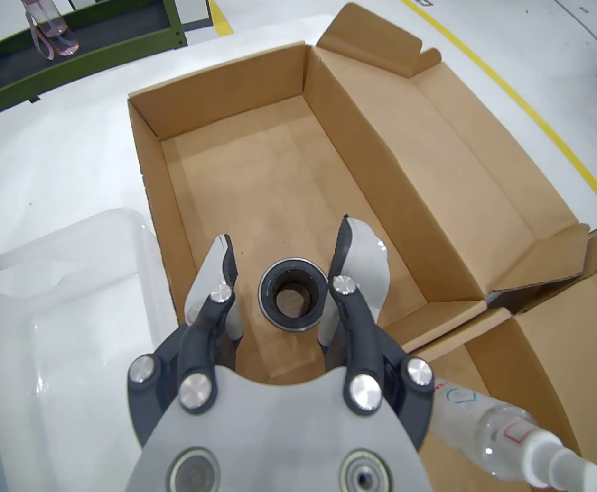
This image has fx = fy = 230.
Query: which one is more distant the spot at (515,105) or the spot at (155,154)
Result: spot at (515,105)
Query: Which sits closer to the camera, the spot at (469,319) or the spot at (234,212), in this frame?
Result: spot at (469,319)
Query: At what distance from the camera does the spot at (463,215) appear in centimeters? Number only.
Result: 20.0
